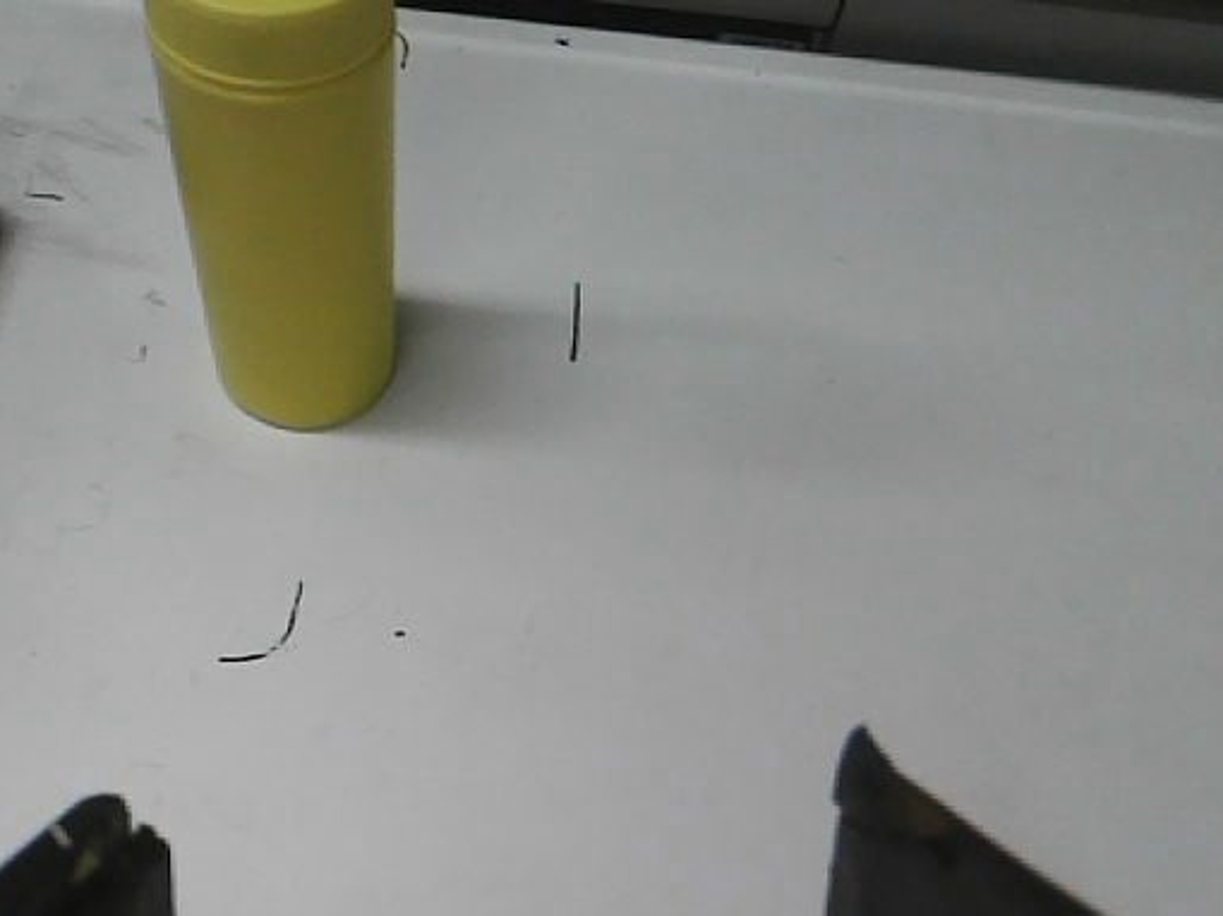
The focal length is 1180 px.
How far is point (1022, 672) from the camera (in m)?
0.381
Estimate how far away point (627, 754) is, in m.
0.359
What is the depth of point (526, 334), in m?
0.440
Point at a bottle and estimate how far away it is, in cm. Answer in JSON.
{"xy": [276, 85], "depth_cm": 28.3}
